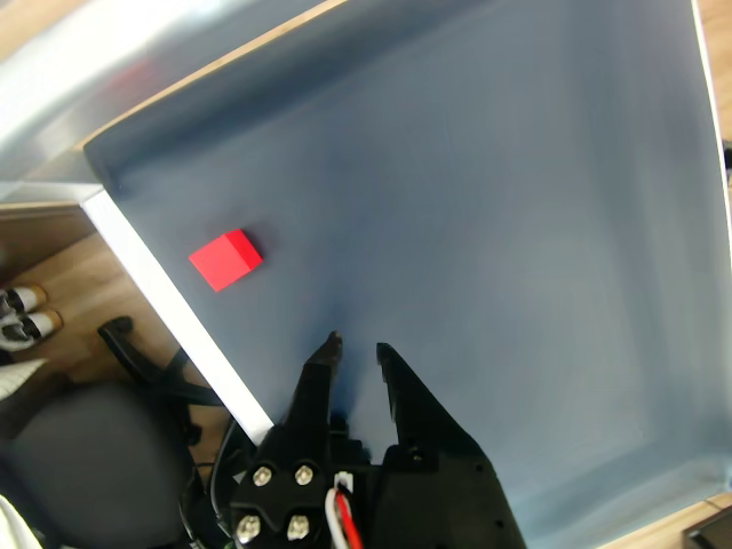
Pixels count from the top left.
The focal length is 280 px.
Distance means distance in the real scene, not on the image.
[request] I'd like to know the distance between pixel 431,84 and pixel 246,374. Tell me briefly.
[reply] The distance separating pixel 431,84 and pixel 246,374 is roughly 22.6 cm.
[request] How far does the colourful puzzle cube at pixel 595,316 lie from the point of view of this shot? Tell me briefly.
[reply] I can't spot any colourful puzzle cube.
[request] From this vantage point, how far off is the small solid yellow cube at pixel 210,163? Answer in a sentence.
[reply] I'd need a view that shows the small solid yellow cube, and this one doesn't.
